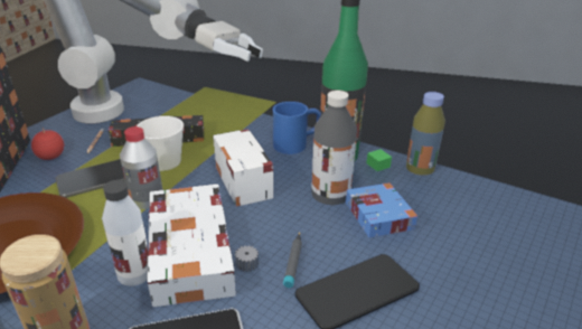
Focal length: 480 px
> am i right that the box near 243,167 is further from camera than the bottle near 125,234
Yep
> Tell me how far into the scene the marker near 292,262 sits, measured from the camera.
Approx. 683mm
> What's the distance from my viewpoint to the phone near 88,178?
Approx. 859mm
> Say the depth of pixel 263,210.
Approx. 804mm
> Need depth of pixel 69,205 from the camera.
Approx. 768mm
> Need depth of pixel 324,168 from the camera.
Approx. 788mm
